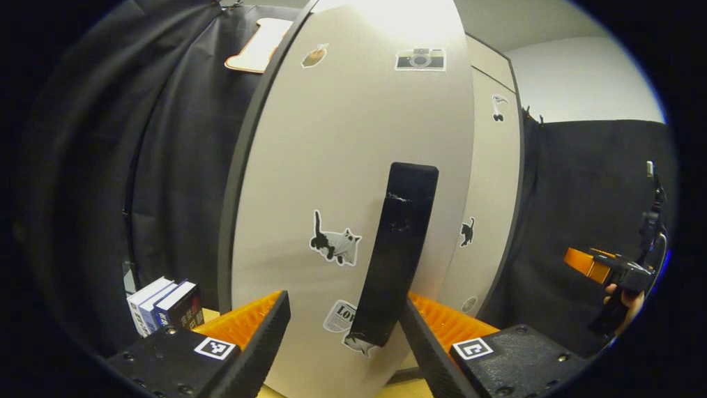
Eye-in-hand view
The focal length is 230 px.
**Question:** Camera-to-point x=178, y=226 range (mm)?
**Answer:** 489

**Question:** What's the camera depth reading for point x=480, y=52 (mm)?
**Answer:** 338

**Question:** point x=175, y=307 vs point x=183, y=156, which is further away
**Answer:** point x=183, y=156

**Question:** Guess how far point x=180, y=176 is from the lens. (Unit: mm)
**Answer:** 478

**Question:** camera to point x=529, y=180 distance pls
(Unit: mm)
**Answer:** 689

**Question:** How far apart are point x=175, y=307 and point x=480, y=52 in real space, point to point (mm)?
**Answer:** 897

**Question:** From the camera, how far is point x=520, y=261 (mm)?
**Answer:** 687

